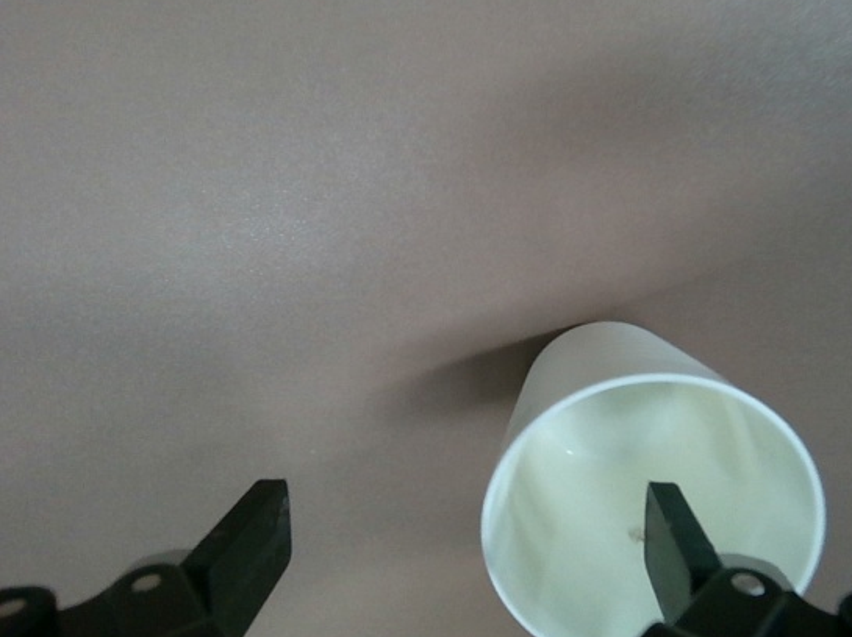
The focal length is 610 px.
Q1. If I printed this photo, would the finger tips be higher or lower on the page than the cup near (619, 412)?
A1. Lower

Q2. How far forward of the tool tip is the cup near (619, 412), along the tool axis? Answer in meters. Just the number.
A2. 0.06

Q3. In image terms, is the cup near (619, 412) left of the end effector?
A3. No

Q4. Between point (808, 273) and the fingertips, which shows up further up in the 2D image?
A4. Point (808, 273)

